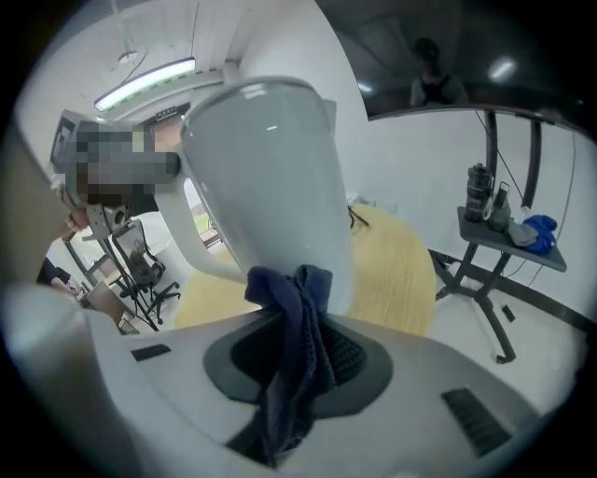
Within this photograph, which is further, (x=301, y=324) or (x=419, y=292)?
(x=419, y=292)

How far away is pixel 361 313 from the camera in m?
0.163

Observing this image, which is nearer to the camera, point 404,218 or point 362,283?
point 362,283

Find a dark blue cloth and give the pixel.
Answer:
[292,374]

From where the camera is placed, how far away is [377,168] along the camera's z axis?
0.899m

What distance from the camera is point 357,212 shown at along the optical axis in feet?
1.278

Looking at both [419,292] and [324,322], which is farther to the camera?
[419,292]

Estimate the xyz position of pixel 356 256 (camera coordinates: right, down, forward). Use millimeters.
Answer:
(105, 37, 249)

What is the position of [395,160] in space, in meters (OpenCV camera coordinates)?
(0.635, -0.514, 0.767)

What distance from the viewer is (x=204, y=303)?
241mm

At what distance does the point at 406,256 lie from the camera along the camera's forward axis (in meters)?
0.211

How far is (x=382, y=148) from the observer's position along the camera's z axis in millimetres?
788

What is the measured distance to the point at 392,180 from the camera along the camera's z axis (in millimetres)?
861

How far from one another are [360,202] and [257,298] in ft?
4.183

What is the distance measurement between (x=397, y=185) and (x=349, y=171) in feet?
1.385

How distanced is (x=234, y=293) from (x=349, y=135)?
1.227 metres

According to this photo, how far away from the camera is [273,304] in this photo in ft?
0.321

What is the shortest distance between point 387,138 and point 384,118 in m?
0.475
